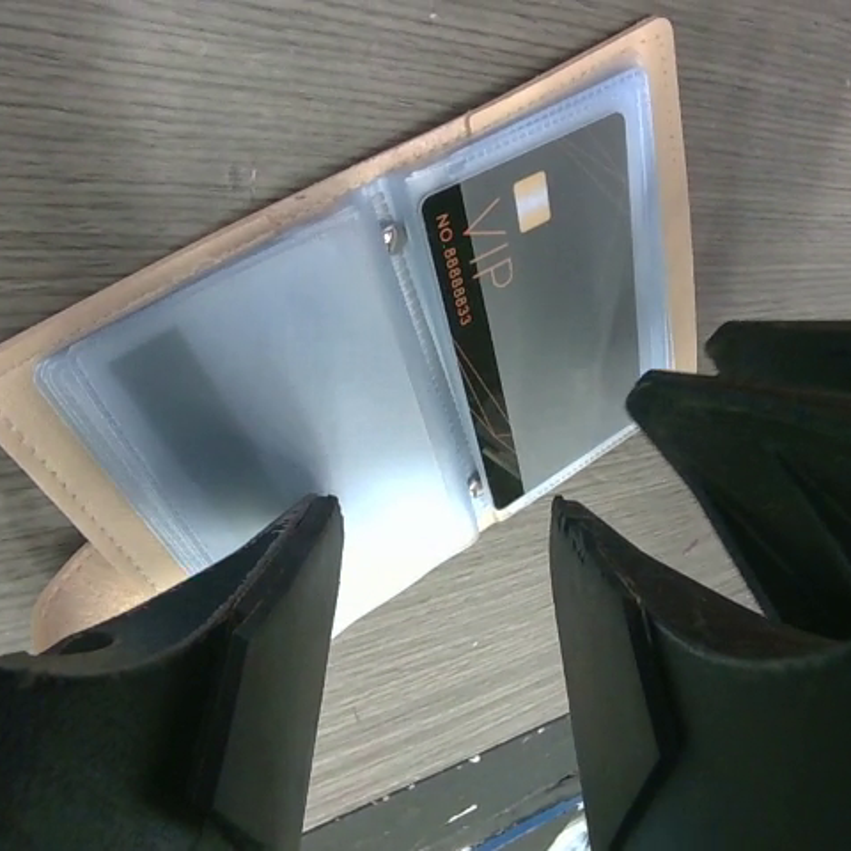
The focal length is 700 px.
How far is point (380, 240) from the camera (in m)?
0.133
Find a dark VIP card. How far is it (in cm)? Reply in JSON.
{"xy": [554, 302], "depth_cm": 16.2}
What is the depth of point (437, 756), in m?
0.238
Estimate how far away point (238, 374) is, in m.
0.130
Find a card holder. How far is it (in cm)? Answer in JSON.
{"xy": [243, 390], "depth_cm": 13.2}
